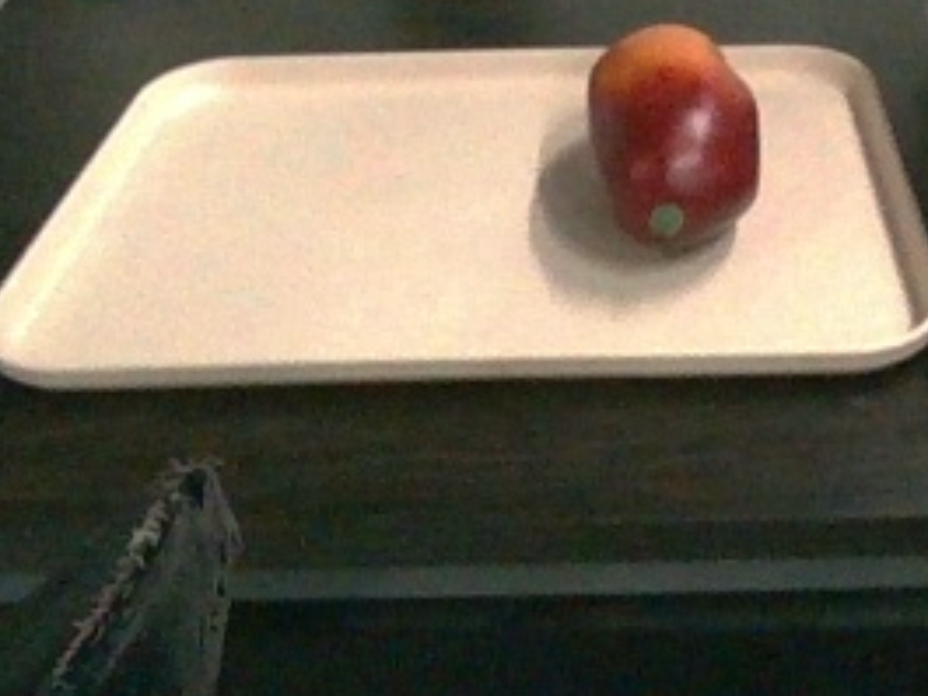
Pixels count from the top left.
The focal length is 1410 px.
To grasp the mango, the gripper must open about 59 millimeters.
